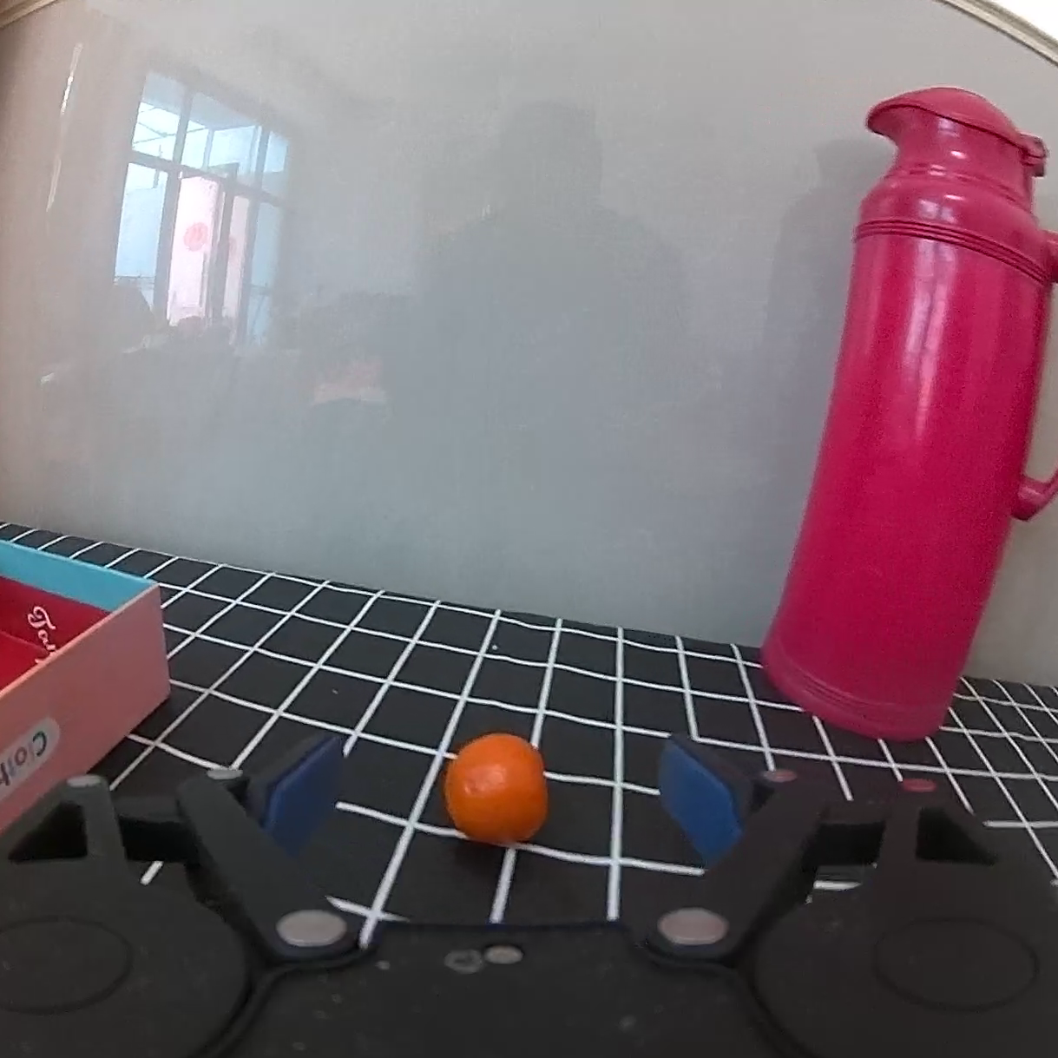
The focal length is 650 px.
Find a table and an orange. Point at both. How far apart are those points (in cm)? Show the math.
Table: pixel (608, 695), depth ≈ 34.4 cm
Orange: pixel (497, 799), depth ≈ 21.7 cm
Gap across the image ≈ 6.1 cm
Depth gap = 34.4 − 21.7 = 12.7 cm
Straight-line distance = √(gap across the image² + depth gap²) = √(6.1² + 12.7²) = 14.1 cm
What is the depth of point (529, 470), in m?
0.430
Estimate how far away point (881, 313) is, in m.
0.287
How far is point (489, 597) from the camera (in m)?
0.463
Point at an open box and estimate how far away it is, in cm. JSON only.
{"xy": [44, 695], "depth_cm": 18.9}
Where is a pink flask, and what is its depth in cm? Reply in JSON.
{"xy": [929, 417], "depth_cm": 27.9}
